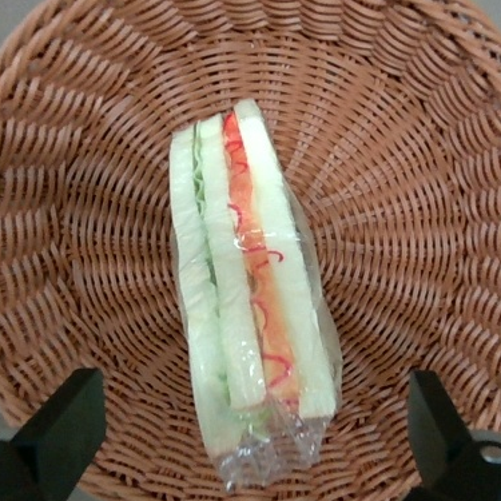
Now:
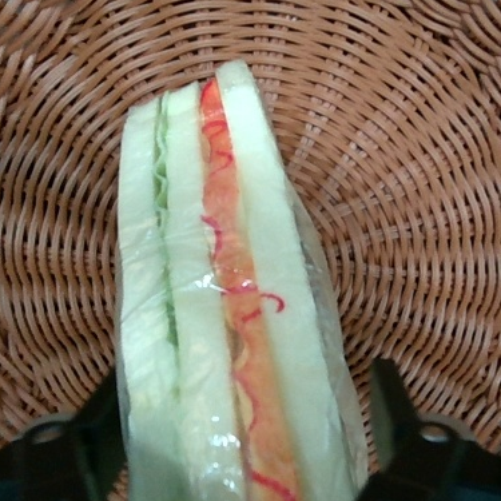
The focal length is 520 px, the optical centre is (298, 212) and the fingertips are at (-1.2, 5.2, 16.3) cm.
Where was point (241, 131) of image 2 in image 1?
[252, 148]
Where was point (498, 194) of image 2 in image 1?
[440, 189]
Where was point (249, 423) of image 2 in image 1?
[263, 326]
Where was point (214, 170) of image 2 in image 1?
[235, 174]
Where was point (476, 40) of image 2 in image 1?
[417, 79]
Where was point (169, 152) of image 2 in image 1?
[203, 163]
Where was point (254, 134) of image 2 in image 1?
[262, 149]
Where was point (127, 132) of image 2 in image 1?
[173, 150]
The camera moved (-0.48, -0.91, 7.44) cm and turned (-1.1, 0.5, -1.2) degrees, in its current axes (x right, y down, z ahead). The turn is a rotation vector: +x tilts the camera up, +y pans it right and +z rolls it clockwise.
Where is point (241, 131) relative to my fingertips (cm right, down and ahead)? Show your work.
Same point in image 1: (252, 148)
Lens distortion: small
With the camera's turn undone = (252, 148) rotated by (1.1, -0.5, 1.2) degrees = (249, 137)
Shift in x = 249 - 241 = 8 px, too small to triangulate
Depth by eye: about 15.3 cm
Right of the camera = (x - centre x) * depth / focal length = (241 - 298) * 15.3 / 520 = -1.7 cm
Down from the camera = (y - centre y) * depth / focal length = (131 - 212) * 15.3 / 520 = -2.4 cm
Offset = (right, down, depth) - fingertips = (-1.7, -2.4, 15.3) - (-1.2, 5.2, 16.3) = (-0.5, -7.6, -1.0) cm
Is that point where the fingertips would close? no
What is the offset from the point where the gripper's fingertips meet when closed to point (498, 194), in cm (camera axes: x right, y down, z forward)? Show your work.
Same point in image 1: (440, 189)
Lens distortion: small
With the camera's turn undone = (440, 189) rotated by (1.1, -0.5, 1.2) degrees = (436, 182)
Shift in x = 436 - 498 = -62 px
Pixels from centre = 436 - 298 = 138 px
Depth = (focal length * move right - pixels from centre * move ahead) / shift = (520 * (-0.48) - 138 * 7.44) / (-62) = (-249.6 - 1026.72) / (-62) = -1276.32 / (-62) = 20.6 cm
Right of the camera = (x - centre x) * depth / focal length = (498 - 298) * 20.6 / 520 = 7.9 cm
Down from the camera = (y - centre y) * depth / focal length = (194 - 212) * 20.6 / 520 = -0.7 cm
Offset = (right, down, depth) - fingertips = (7.9, -0.7, 20.6) - (-1.2, 5.2, 16.3) = (9.1, -5.9, 4.3) cm
Is that point where the fingertips would close? no
